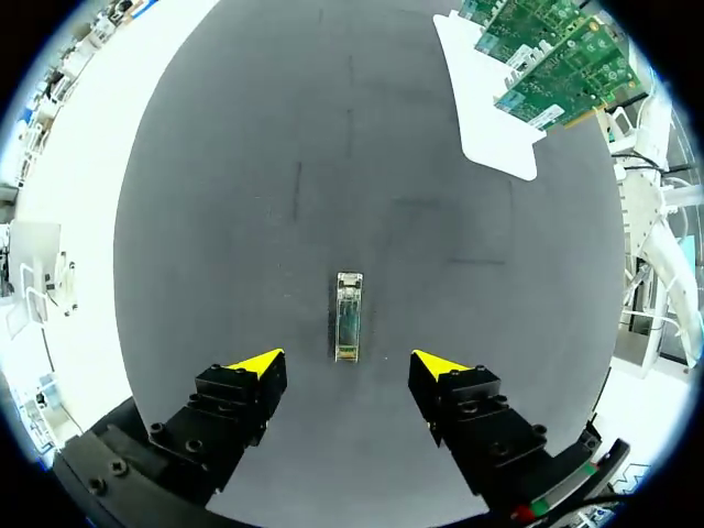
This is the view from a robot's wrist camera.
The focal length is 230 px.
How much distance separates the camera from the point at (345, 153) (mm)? 142 mm
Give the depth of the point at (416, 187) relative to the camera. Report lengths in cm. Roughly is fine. 15 cm
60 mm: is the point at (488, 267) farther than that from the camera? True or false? True
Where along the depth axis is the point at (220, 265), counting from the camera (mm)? 137 mm
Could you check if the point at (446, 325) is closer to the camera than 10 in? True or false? True
